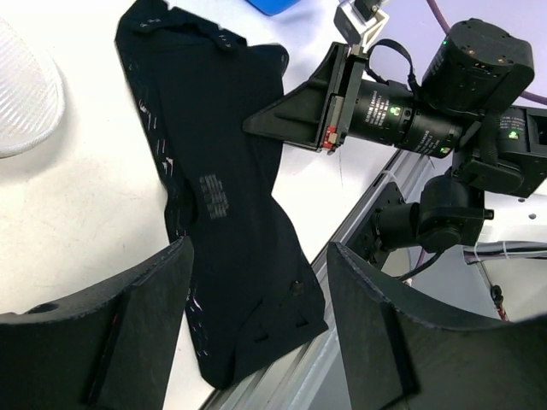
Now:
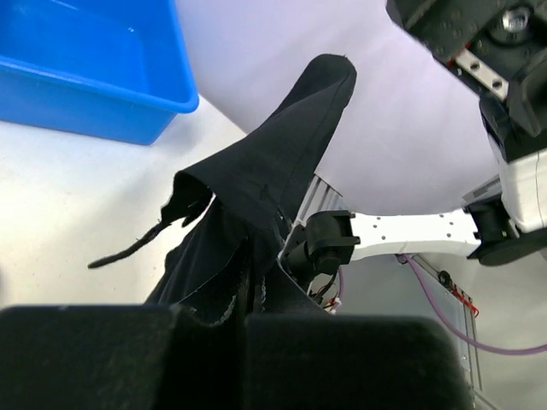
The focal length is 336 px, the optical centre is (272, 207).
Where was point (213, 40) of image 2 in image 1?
out of view
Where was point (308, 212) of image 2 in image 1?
[402, 171]
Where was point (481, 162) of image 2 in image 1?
out of view
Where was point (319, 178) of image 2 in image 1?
hidden
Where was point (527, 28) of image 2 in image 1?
moved
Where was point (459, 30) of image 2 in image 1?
moved
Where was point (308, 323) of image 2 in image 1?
on the gripper
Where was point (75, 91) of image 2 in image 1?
out of view
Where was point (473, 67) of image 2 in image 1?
moved
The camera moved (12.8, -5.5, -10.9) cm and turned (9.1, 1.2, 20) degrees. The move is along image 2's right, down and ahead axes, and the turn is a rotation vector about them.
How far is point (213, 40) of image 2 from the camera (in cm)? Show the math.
Same point in image 1: out of view, so can't triangulate
Depth: about 72.2 cm
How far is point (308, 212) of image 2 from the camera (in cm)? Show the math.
Same point in image 1: (402, 171)
Lens distortion: small
Corrected for the turn = (402, 171) rotated by (-9.1, -1.2, -20) degrees = (382, 183)
Shift in x = 382 - 308 = 74 px
Pixels from centre = 382 - 272 = 110 px
Depth = (focal length * move right - pixels from centre * move ahead) / shift = (336 * 12.8 - 110 * (-10.9)) / 74 = (4300.8 - (-1199)) / 74 = 5499.8 / 74 = 74.3 cm
